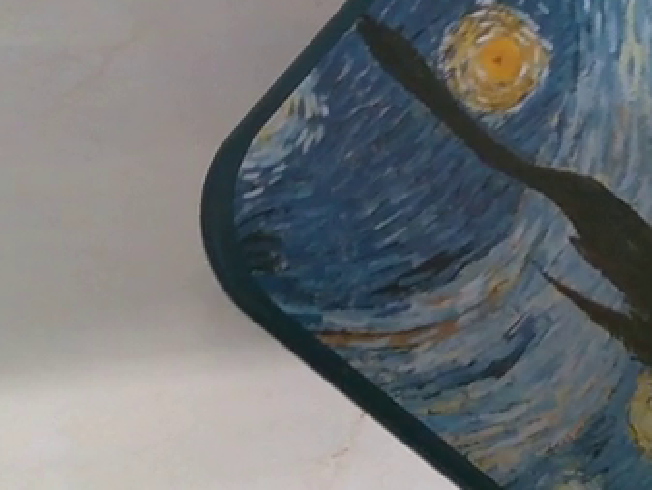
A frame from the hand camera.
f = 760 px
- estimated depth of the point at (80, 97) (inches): 6.3
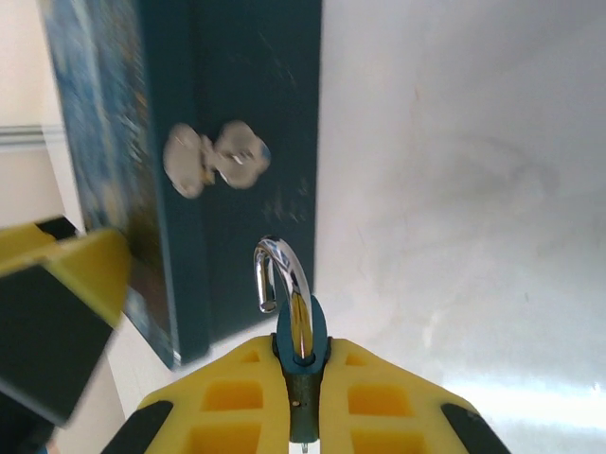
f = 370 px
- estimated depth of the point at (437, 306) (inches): 5.4
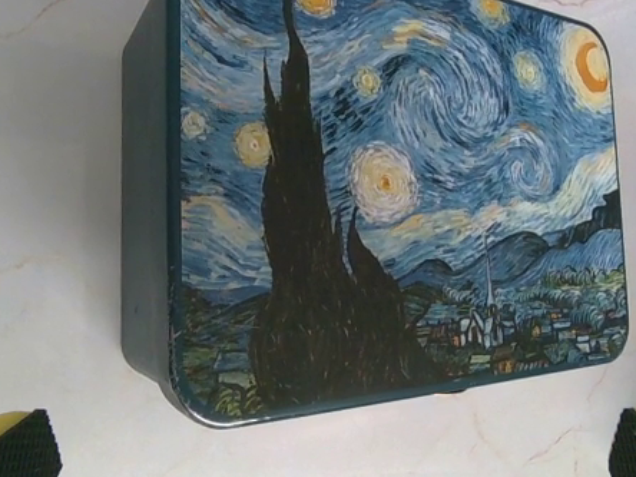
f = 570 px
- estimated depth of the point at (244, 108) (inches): 5.6
